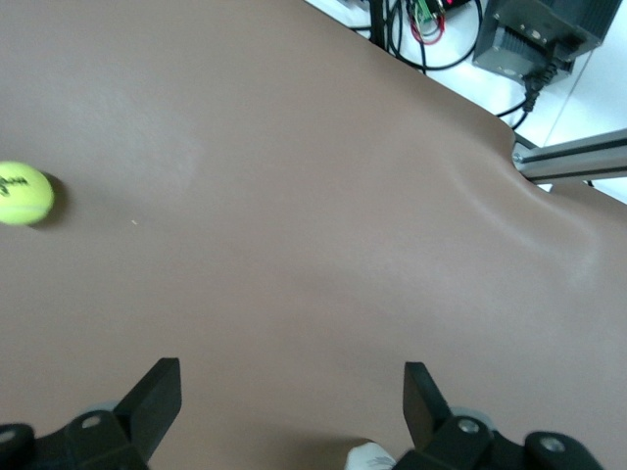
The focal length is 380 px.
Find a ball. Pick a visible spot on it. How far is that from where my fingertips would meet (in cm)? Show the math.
Where the fingertips would meet: at (292, 382), depth ≈ 16.4 cm
Ball: at (21, 193), depth ≈ 40.7 cm
Ahead = object depth - fingertip depth = 40.7 - 16.4 = 24.3 cm
Right of the fingertips ≈ -30.9 cm
Down from the fingertips ≈ -11.2 cm
Straight-line distance = √(ahead² + right² + down²) = √(24.3² + (-30.9)² + (-11.2)²) = 40.9 cm
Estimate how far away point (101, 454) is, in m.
0.087
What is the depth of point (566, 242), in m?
0.568
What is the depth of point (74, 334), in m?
0.478
